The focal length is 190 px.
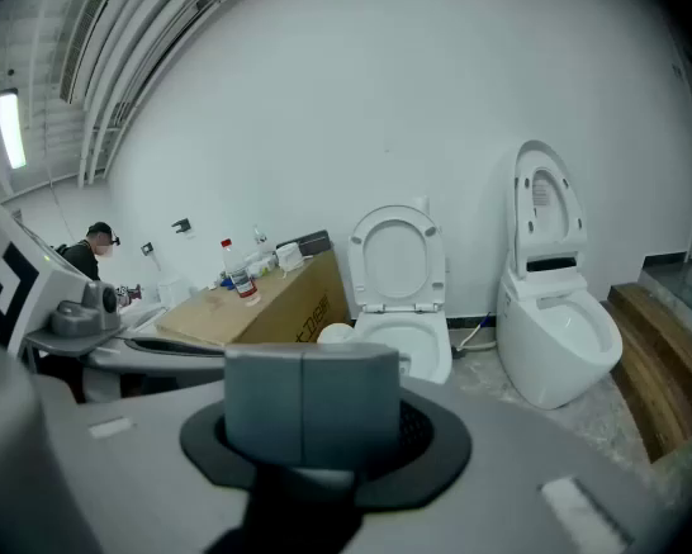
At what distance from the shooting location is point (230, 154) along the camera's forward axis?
3.153ft

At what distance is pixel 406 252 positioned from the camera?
689mm

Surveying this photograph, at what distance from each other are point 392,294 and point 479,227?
0.566 metres

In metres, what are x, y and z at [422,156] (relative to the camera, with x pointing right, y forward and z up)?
(0.354, 0.761, 0.539)

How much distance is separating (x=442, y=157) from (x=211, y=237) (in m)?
1.650

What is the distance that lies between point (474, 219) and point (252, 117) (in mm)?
1306

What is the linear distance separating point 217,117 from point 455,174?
4.722ft

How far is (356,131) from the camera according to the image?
2.541ft

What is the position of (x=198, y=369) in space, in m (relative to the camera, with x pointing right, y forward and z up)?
(-0.079, 0.080, -0.051)

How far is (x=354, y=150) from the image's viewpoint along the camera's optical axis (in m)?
0.818

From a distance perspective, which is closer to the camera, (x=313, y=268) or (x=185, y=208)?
(x=313, y=268)

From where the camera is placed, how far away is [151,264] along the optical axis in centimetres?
186.0

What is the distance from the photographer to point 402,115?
699 millimetres

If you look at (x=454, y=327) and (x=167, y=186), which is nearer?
(x=454, y=327)

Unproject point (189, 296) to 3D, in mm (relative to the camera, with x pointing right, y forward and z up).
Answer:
(-1655, 1645, -203)

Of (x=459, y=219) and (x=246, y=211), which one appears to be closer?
(x=459, y=219)

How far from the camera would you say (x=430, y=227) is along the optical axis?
619 millimetres

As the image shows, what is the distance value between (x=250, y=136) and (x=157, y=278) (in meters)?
2.452

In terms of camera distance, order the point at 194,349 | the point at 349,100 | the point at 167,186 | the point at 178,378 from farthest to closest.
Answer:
the point at 167,186, the point at 349,100, the point at 194,349, the point at 178,378

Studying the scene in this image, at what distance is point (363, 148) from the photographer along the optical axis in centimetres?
80.8

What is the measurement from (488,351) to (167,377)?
1.253m

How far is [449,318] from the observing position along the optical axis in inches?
42.75

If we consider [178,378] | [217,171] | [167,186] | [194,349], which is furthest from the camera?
[167,186]
